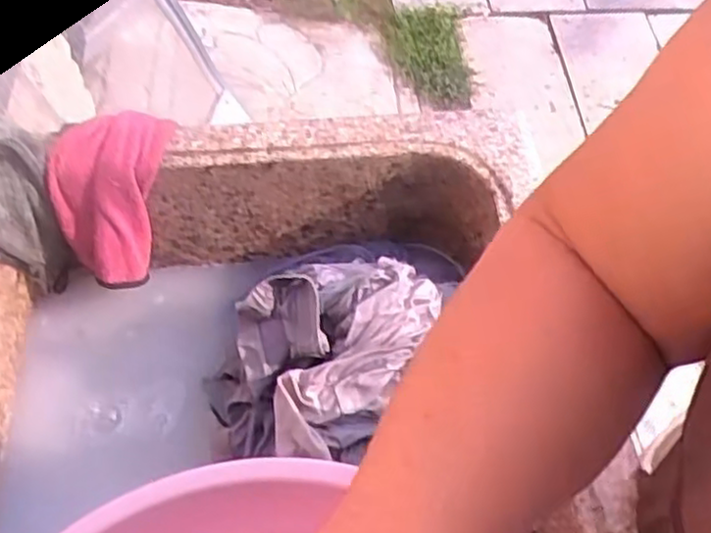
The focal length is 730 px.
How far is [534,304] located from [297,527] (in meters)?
0.231

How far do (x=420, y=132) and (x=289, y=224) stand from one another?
15.3cm

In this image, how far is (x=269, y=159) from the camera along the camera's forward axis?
0.631 m

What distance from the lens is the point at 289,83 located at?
63.35 inches

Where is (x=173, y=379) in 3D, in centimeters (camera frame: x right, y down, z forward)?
(-16.6, 10.3, 66.8)

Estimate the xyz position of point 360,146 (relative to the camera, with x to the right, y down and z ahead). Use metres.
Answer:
(0.004, -0.105, 0.641)

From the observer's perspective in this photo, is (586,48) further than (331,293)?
Yes

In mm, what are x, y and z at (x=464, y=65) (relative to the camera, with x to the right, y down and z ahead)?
(268, -496, 1807)

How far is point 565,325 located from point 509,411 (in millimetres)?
39

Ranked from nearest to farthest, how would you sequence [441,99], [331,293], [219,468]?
[219,468] < [331,293] < [441,99]

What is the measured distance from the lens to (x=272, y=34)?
5.211 feet

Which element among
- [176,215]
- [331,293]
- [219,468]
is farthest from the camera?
[176,215]

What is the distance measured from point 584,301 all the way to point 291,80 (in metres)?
1.423

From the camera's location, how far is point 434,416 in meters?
0.251

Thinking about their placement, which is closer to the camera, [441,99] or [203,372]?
[203,372]

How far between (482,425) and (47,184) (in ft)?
1.578

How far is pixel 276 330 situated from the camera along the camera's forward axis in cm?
59.3

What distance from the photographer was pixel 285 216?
0.691m

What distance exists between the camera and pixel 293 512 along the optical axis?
0.416 m

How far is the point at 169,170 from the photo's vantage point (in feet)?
2.046

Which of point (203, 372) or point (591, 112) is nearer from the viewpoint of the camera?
point (203, 372)

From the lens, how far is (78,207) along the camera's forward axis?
2.038 ft

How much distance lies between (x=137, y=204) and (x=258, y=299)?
142 mm
